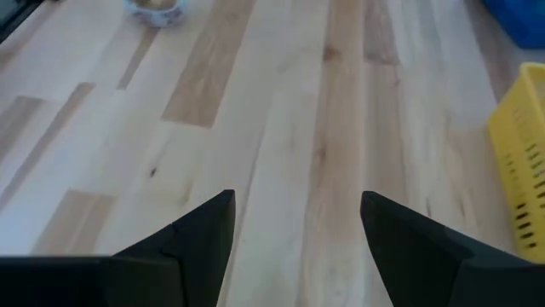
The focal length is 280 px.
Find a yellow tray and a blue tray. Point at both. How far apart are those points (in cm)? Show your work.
Yellow tray: pixel (517, 119), depth ≈ 21.6 cm
Blue tray: pixel (519, 14), depth ≈ 30.6 cm
Gap in the image plane ≈ 15.3 cm
Depth gap = 30.6 − 21.6 = 9.0 cm
Straight-line distance = √(gap in the image plane² + depth gap²) = √(15.3² + 9.0²) = 17.8 cm
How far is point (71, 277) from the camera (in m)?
0.036
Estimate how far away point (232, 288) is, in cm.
17.8
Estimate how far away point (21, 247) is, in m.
0.183
